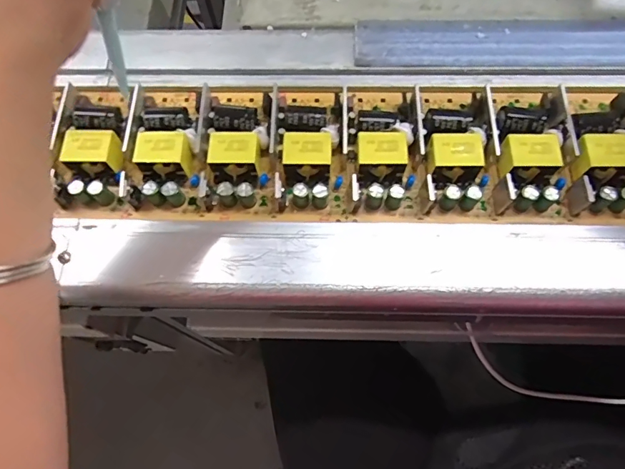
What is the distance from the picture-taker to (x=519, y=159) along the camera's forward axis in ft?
0.849

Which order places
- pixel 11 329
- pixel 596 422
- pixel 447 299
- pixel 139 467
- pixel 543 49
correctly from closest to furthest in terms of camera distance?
pixel 11 329 < pixel 447 299 < pixel 543 49 < pixel 596 422 < pixel 139 467

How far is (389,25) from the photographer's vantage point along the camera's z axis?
308 millimetres

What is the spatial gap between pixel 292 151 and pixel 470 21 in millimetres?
161

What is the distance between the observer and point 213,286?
249mm

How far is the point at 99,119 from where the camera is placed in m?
0.283

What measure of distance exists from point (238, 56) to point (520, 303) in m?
0.235

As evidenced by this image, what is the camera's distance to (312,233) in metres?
0.260

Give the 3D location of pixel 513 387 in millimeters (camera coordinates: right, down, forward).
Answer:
(158, 120, 355)

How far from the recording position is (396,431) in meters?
0.422

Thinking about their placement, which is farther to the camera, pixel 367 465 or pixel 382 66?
pixel 367 465

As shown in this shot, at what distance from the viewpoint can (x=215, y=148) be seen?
26.8 centimetres

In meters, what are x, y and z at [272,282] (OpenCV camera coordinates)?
(-0.022, 0.026, 0.248)

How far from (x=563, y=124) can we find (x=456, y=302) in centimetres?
12.8

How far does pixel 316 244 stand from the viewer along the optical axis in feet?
0.841

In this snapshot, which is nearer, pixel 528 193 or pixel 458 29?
pixel 528 193

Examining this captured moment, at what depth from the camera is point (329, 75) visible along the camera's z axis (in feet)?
0.990

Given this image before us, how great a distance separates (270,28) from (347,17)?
0.054m

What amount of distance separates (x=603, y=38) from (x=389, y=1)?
14.5cm

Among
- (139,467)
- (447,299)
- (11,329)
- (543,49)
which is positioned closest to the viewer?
(11,329)

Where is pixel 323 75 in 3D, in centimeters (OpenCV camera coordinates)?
(0.7, -10.6, 30.2)

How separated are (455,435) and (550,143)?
282 mm

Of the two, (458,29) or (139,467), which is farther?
(139,467)
